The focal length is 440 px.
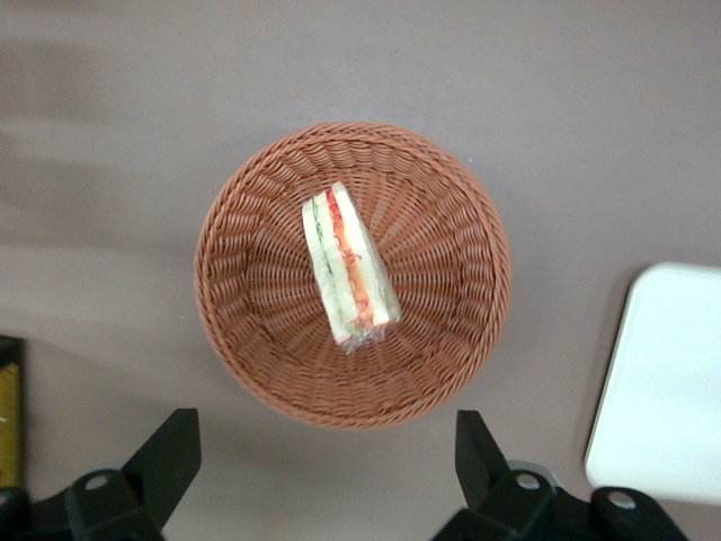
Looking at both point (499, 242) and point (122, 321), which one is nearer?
point (499, 242)

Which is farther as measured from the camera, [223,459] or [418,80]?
[223,459]

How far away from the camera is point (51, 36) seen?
413 millimetres

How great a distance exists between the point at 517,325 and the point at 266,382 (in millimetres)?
271

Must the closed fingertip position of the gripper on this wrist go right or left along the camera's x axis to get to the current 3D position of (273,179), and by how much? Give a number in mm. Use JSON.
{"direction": "left", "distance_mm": 72}

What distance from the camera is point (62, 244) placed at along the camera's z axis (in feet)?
1.492

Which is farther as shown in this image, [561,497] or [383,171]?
[383,171]

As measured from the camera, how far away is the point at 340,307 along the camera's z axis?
34.2 cm

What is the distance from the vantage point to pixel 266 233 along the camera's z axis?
439 millimetres

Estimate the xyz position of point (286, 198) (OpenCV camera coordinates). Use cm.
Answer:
(-7.6, -7.6, 43.0)

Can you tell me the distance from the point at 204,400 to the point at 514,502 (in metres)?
0.459

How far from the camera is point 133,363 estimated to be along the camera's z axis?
48.3cm

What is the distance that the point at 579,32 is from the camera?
40.9 centimetres

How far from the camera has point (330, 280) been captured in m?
0.358

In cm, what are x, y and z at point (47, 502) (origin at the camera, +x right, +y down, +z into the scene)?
(-7.4, 5.3, 10.2)

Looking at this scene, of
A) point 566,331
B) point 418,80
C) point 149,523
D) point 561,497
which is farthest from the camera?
point 566,331

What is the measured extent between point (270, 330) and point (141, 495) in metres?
0.351

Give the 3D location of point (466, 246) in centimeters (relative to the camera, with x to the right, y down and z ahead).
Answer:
(10.0, -2.9, 42.5)

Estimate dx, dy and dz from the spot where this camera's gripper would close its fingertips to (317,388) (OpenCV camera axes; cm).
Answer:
(-3.6, 6.4, 29.1)

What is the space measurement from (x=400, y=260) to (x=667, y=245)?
0.280 m

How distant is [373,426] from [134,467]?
34.4 cm

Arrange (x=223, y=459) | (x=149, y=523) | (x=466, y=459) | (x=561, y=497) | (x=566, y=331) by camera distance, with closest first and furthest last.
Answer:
(x=149, y=523)
(x=561, y=497)
(x=466, y=459)
(x=566, y=331)
(x=223, y=459)

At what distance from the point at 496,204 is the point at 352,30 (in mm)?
218

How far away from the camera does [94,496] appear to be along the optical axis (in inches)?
3.88

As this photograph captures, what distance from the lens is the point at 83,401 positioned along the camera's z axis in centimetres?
49.3

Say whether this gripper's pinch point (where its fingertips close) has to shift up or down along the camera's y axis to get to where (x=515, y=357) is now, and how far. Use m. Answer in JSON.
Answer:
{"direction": "down", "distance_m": 0.037}

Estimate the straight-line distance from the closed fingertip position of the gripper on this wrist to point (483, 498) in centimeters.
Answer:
7.2
